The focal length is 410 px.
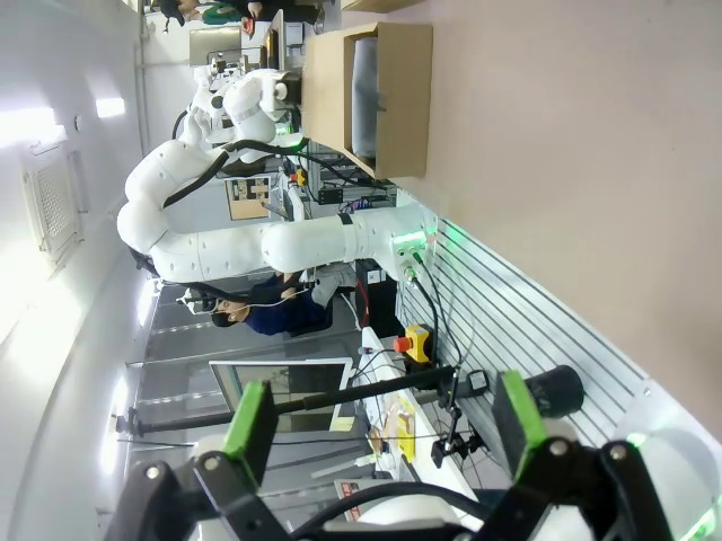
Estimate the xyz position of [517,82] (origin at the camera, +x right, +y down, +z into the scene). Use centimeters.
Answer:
(16.7, -21.0, 38.2)

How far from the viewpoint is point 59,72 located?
2247mm

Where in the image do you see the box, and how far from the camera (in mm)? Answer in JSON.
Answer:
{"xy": [401, 95], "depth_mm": 561}

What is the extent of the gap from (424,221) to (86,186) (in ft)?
9.93

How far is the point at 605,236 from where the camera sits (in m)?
0.31

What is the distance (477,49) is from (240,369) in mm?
867

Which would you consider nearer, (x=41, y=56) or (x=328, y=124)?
(x=328, y=124)

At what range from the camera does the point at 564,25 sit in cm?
29.4

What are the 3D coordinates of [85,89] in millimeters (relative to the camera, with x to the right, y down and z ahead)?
(-2447, -1674, 2749)

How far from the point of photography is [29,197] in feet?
6.11

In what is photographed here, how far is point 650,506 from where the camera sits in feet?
0.22

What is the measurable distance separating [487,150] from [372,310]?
200.3 centimetres

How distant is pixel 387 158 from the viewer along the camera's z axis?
0.60 metres

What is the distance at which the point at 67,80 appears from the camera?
7.868 ft

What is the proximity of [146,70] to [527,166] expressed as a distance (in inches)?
227.09

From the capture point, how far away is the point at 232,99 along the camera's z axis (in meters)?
0.91

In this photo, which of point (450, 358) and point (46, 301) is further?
point (46, 301)
